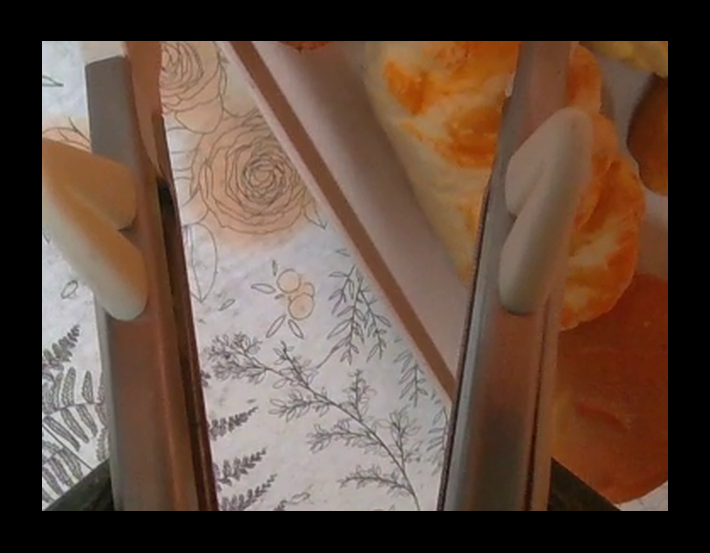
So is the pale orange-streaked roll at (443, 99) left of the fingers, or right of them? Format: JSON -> {"value": "right"}
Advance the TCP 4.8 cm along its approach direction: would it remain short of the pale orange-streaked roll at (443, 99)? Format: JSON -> {"value": true}
